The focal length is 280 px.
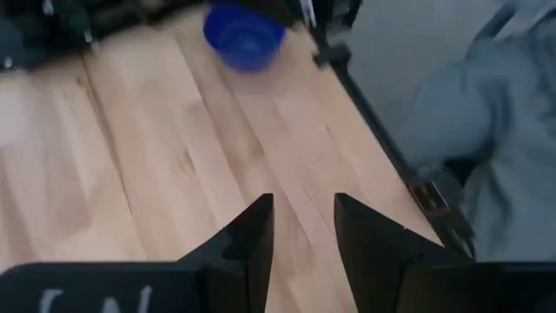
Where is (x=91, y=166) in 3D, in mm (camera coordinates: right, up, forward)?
(-241, -9, 356)

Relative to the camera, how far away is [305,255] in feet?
1.094

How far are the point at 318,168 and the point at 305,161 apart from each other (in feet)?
0.063

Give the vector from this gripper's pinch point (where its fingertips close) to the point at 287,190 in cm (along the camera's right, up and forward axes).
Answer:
(0.0, -2.1, 24.7)

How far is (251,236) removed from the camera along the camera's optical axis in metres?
0.070

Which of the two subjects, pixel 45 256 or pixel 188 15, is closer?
pixel 45 256

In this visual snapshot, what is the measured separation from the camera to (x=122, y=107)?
383 millimetres

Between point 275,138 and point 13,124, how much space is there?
348 mm

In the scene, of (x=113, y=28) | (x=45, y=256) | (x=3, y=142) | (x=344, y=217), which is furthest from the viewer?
(x=113, y=28)

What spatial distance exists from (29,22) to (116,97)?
0.467ft

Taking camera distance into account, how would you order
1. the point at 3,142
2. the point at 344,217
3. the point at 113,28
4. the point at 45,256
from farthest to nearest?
the point at 113,28, the point at 3,142, the point at 45,256, the point at 344,217

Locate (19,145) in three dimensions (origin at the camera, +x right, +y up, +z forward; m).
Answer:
(-0.338, 0.018, 0.361)

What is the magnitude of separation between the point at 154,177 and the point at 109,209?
0.208 feet

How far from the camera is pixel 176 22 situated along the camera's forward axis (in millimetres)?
430

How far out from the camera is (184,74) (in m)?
0.403

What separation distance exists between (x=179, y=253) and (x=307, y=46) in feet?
1.109

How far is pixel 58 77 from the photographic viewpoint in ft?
1.289

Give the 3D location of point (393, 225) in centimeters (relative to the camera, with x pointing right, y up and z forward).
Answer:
(3.1, -1.8, 7.5)

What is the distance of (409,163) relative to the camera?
0.374 meters

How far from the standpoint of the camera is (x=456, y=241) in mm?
343

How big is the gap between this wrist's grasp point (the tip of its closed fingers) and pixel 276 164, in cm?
25.8

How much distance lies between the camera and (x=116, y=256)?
32.5 cm

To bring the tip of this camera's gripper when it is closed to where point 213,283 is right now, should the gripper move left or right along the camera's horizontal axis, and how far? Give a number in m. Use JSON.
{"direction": "left", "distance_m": 0.020}

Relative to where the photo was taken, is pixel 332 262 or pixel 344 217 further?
pixel 332 262

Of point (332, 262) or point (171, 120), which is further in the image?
point (171, 120)

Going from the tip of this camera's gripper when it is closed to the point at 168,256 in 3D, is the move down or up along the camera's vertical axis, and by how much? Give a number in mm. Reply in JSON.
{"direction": "down", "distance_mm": 94}

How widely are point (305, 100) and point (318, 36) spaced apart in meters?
0.112
